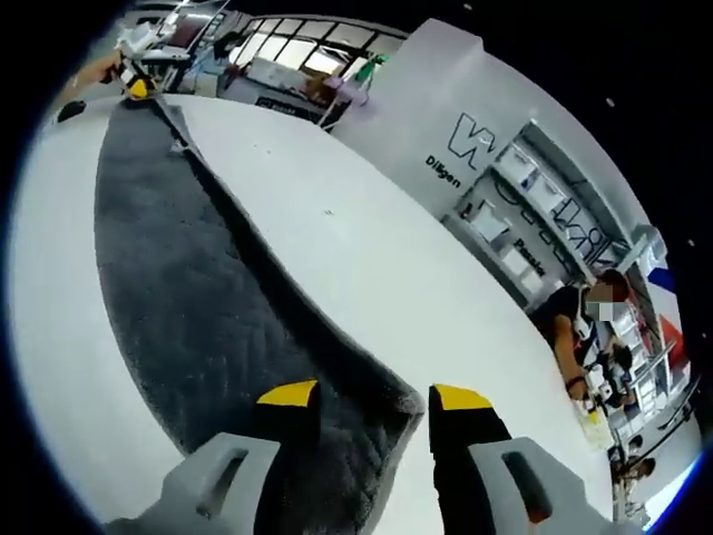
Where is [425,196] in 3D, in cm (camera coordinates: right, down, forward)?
(60.0, -89.9, 241.7)

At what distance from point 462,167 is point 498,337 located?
7.396ft

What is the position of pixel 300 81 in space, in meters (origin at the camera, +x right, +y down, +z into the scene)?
(-0.762, -2.155, 1.817)

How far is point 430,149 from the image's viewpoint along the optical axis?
2.214 metres

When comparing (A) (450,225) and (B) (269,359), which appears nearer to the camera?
(B) (269,359)

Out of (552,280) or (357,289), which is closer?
(357,289)

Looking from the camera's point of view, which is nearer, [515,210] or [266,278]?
[266,278]

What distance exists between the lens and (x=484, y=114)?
5.964 ft

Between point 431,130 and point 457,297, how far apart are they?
2.401m

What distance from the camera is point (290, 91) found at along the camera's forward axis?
167.5 centimetres

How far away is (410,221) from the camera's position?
58.5 centimetres

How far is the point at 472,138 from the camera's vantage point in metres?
1.982

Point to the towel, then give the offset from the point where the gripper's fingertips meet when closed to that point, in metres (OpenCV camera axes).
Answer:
[189, 279], offset (-0.140, -0.055, 0.005)

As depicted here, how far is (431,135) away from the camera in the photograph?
7.038 ft

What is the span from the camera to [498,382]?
1.008ft

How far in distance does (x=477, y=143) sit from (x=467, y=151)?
5.84 inches

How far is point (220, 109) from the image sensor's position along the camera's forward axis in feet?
1.415

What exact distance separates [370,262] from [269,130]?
489mm

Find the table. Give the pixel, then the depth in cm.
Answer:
(379, 245), 37.8 cm
